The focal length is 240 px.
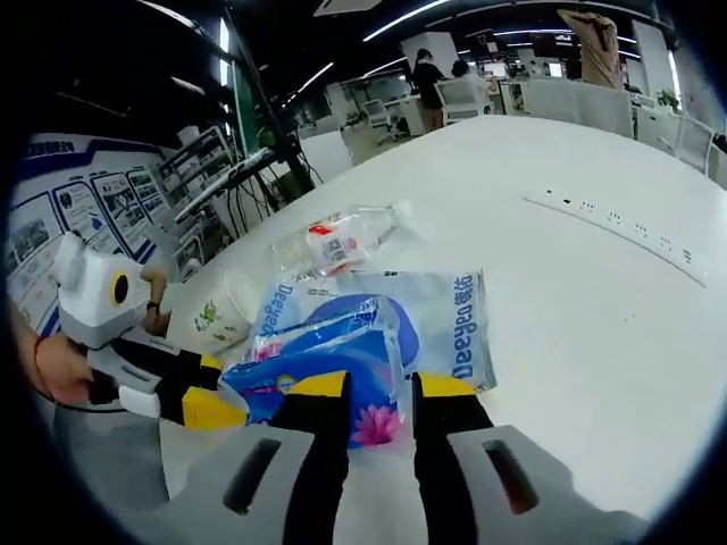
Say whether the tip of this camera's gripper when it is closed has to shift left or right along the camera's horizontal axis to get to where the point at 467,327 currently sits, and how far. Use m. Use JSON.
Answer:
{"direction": "right", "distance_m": 0.048}

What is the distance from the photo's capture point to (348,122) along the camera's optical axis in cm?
435.5

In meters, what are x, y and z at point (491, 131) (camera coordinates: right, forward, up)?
(0.330, 0.551, 0.385)

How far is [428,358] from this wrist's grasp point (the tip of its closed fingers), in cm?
3.4

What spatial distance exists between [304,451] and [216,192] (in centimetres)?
56.4

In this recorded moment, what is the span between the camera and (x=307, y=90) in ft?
12.621

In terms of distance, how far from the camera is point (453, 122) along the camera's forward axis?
233.4 centimetres

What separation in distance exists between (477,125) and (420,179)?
1.512 ft

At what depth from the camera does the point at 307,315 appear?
22.2 cm

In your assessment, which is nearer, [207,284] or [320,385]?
[320,385]

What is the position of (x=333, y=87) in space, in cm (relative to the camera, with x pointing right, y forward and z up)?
(-89.5, 397.6, 373.3)

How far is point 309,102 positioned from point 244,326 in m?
5.266

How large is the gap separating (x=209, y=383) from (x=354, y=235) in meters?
0.199

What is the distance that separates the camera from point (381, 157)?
0.600 meters

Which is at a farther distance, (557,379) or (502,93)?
(502,93)

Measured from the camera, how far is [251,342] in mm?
196

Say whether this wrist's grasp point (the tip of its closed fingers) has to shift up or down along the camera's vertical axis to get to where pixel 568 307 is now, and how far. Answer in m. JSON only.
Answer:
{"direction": "up", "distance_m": 0.022}

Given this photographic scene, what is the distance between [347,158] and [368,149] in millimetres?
2260

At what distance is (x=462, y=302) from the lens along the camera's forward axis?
16.7 cm

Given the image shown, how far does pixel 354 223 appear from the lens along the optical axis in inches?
9.57

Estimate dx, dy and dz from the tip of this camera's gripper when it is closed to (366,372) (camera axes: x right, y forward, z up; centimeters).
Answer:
(-1.7, 0.7, -1.0)

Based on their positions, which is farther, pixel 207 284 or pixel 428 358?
pixel 207 284

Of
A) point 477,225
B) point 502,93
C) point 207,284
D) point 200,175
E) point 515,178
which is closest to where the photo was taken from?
point 477,225

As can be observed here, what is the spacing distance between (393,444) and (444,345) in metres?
0.074

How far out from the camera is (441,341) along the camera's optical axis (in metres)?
0.153

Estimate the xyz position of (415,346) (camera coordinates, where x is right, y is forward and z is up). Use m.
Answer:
(0.028, 0.161, -0.058)

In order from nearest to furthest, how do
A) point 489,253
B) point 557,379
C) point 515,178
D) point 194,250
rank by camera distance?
point 557,379 < point 489,253 < point 515,178 < point 194,250
